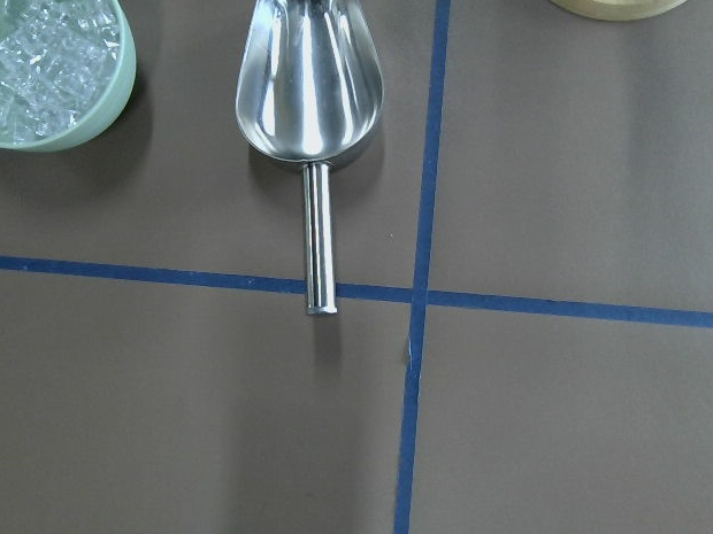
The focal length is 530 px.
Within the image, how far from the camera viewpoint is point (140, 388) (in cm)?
37.5

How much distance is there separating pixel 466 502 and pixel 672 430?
141 mm

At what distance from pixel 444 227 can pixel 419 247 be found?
2.2cm

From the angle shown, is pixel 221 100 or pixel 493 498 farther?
pixel 221 100

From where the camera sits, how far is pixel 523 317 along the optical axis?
358 mm

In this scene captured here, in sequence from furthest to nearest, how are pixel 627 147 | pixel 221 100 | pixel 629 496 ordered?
pixel 221 100, pixel 627 147, pixel 629 496

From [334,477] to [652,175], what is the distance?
0.298m

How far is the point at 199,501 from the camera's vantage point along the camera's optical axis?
0.363 metres

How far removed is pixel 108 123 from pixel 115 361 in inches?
6.60

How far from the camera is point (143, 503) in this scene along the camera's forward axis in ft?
1.200

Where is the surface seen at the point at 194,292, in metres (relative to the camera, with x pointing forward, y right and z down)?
(0.379, -0.115, 0.018)

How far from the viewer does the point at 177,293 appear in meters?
0.380

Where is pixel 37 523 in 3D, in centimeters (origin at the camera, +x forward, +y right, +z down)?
(37.0, -22.3, 17.9)

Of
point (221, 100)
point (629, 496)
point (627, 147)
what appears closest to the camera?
point (629, 496)

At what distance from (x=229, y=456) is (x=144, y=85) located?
278 mm

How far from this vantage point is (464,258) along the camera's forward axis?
366 millimetres

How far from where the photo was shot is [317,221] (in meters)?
0.325

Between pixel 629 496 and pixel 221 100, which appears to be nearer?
pixel 629 496

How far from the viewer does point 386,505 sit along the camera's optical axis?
352 millimetres

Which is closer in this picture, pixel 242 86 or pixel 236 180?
pixel 242 86

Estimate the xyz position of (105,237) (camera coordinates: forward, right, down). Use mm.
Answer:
(389, -183, -22)

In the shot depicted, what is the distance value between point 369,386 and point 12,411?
10.14 inches

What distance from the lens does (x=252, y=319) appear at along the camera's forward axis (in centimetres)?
37.3
